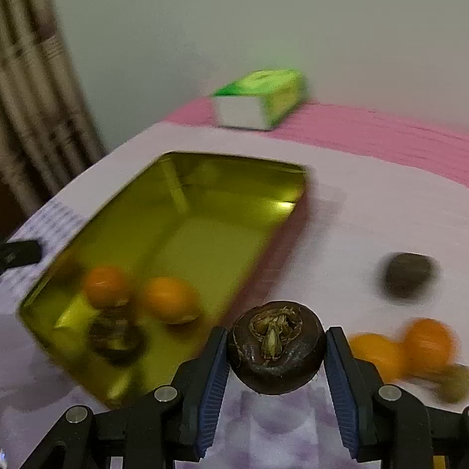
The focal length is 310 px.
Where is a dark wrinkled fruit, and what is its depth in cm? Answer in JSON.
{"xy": [277, 342], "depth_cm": 10.4}
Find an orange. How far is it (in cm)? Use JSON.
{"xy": [428, 342], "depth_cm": 15.9}
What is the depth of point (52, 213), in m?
0.363
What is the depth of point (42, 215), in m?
0.364
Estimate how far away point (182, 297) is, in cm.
20.6
